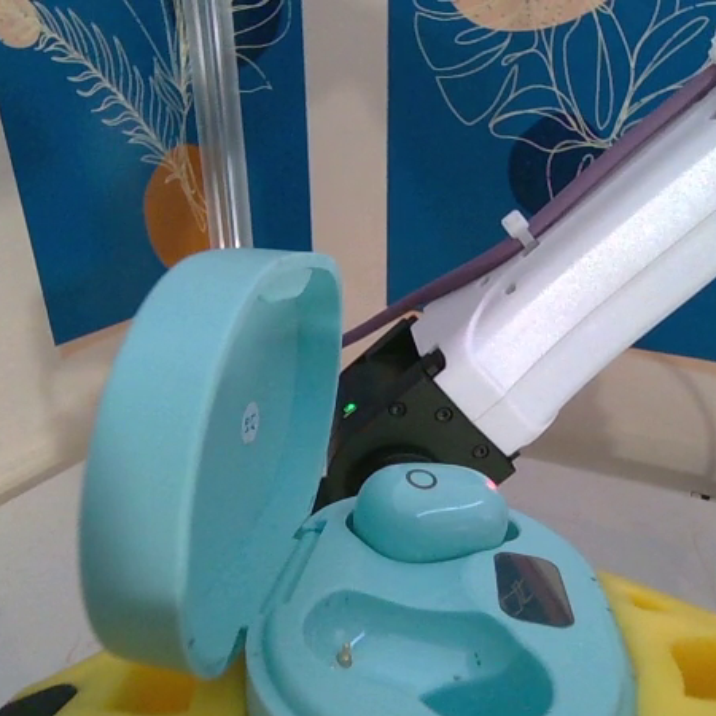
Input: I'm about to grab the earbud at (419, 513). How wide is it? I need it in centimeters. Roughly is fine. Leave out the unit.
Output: 2
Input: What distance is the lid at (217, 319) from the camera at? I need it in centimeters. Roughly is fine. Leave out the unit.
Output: 6
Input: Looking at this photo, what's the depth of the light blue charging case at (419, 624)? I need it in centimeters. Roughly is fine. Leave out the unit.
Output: 7
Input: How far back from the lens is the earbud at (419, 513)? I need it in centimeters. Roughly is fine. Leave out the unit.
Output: 9
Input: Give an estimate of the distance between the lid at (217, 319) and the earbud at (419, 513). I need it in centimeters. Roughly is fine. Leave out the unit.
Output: 4
